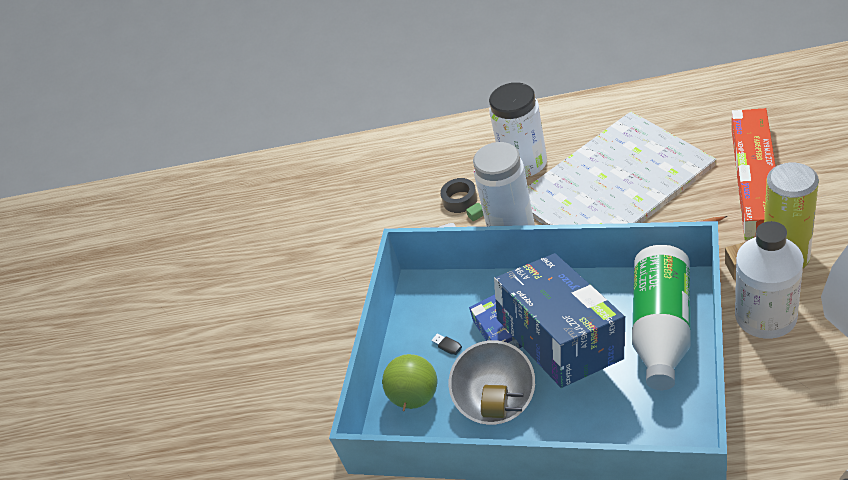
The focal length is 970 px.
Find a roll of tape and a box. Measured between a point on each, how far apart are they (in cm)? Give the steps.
Roll of tape: at (456, 188), depth ≈ 133.8 cm
Box: at (560, 319), depth ≈ 102.3 cm
Offset in the image plane ≈ 18.3 cm
Depth offset = 133.8 - 102.3 = 31.5 cm
Total distance = √(offset in the image plane² + depth offset²) = √(18.3² + 31.5²) = 36.4 cm
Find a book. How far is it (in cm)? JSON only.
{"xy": [618, 176], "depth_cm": 128.4}
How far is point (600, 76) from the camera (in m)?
2.66
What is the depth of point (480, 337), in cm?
116.3
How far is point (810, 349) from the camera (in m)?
1.06
